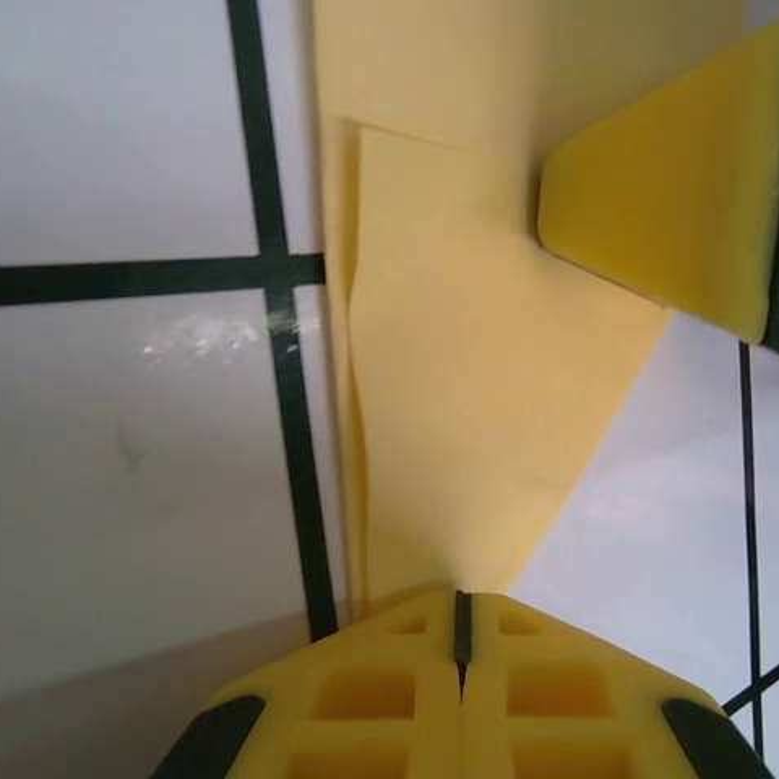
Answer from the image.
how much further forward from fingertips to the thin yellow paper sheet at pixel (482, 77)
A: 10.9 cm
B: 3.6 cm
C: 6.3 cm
B: 3.6 cm
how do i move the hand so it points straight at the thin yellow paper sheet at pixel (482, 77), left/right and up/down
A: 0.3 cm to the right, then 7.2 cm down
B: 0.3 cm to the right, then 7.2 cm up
B: 0.3 cm to the right, then 7.2 cm up
